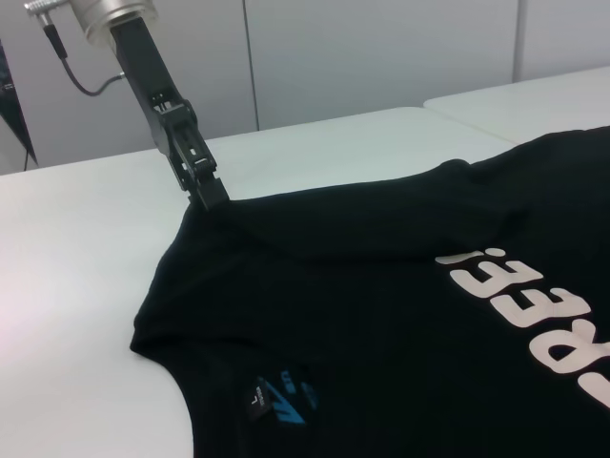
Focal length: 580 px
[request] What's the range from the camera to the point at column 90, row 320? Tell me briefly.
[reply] Along the camera's viewing axis, the point at column 90, row 320 is 38.8 centimeters out.
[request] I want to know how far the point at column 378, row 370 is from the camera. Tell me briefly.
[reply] The point at column 378, row 370 is at a depth of 31.4 centimeters.
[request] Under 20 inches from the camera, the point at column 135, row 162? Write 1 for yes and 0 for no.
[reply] 0
